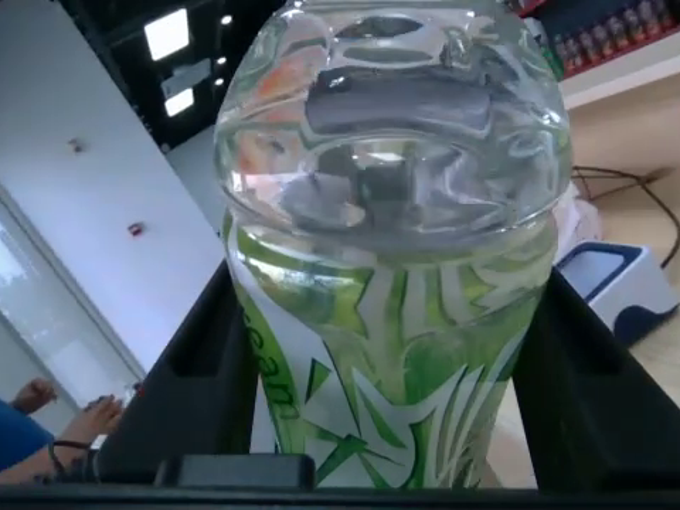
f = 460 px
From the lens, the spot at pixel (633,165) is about 73 cm away.
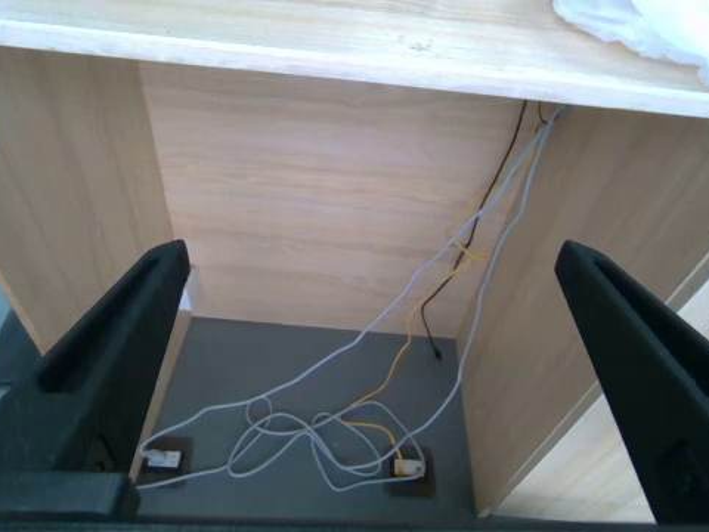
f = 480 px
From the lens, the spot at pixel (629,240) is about 66 cm away.
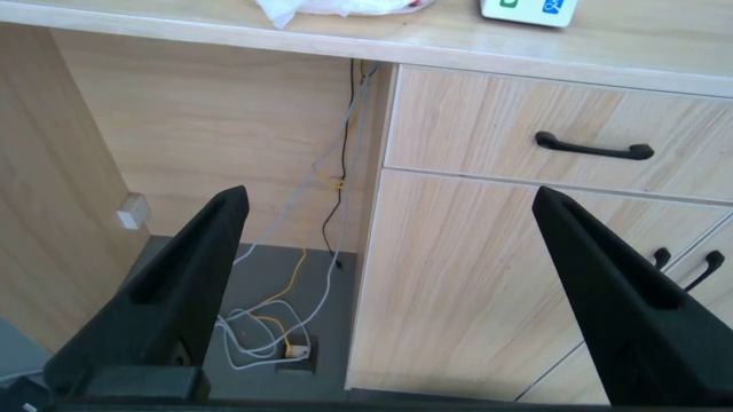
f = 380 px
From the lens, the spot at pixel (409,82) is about 37 cm away.
